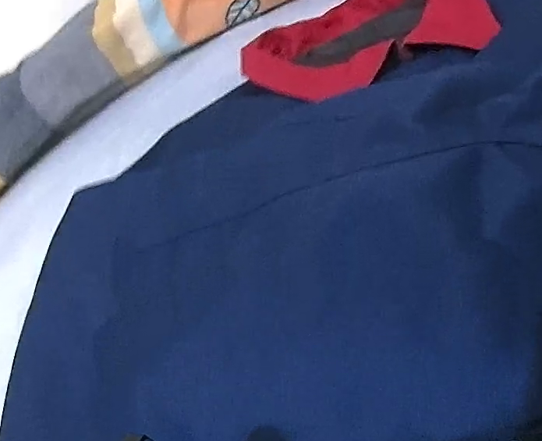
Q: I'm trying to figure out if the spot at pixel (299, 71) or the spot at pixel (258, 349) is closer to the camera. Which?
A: The spot at pixel (258, 349)
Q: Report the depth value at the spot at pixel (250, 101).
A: About 33.3 cm
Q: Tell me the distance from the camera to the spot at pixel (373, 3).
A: About 36.6 cm
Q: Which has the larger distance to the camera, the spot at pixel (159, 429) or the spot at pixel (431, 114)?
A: The spot at pixel (431, 114)
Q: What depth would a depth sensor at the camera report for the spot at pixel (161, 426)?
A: About 16.7 cm
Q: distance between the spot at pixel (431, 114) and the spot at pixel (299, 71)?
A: About 14.1 cm
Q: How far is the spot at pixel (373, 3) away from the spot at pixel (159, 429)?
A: About 35.0 cm
